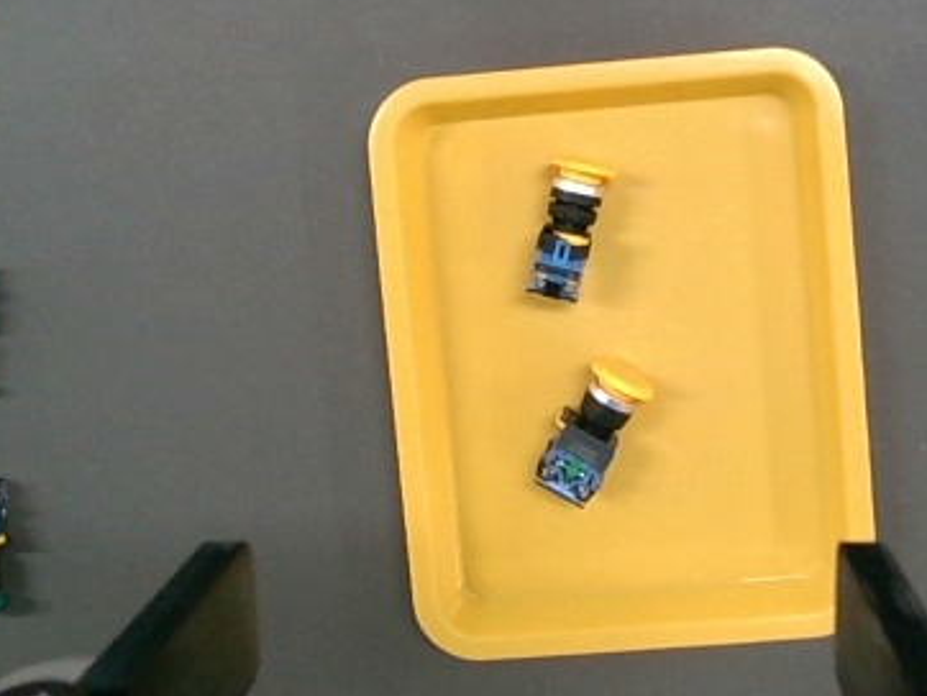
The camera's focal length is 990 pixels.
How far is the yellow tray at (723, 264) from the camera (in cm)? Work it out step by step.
Physical size ~ 33.1 cm
Edge pixels: (600, 65), (650, 646)
Size in the image = sqrt((650 - 600)**2 + (646 - 65)**2) = 583 px
Distance from the camera = focal length * physical size / size in the image = 990 * 33.1 / 583 = 56.2 cm
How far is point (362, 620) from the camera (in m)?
0.60
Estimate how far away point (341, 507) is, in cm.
59.7
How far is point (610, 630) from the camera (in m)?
0.56
